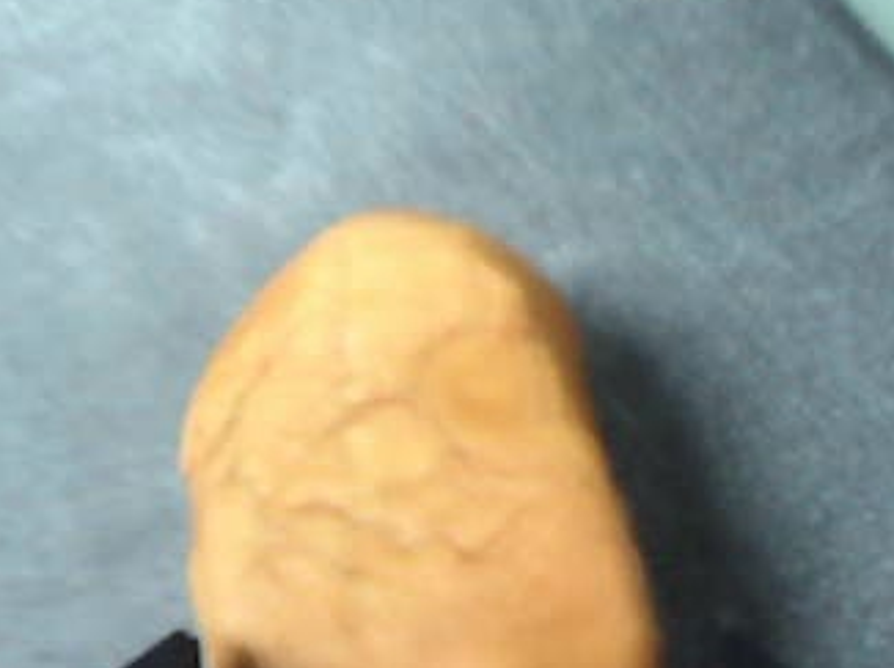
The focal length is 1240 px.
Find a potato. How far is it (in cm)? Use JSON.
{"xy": [419, 597], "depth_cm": 10.7}
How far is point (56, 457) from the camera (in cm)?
19.3
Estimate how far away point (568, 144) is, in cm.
19.5
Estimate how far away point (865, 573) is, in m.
0.163
